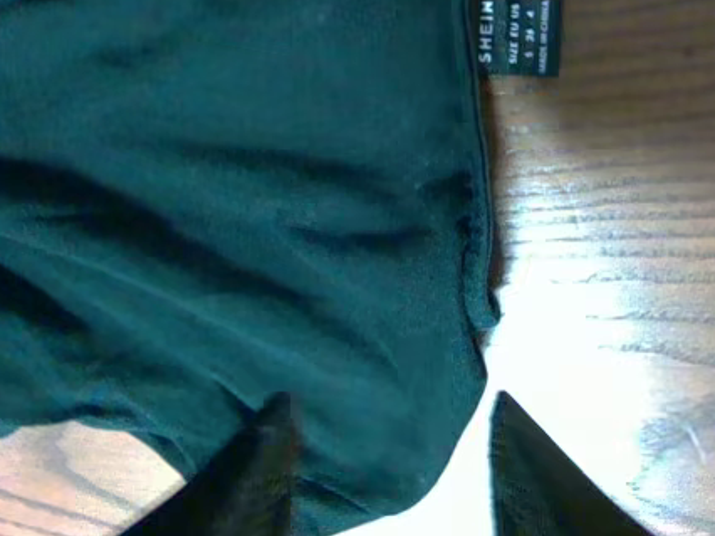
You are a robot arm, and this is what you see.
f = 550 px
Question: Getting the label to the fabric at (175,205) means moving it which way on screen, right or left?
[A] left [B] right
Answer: A

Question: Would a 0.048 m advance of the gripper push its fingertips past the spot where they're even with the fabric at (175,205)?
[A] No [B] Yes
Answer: A

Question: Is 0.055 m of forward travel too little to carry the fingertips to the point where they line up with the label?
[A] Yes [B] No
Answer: A

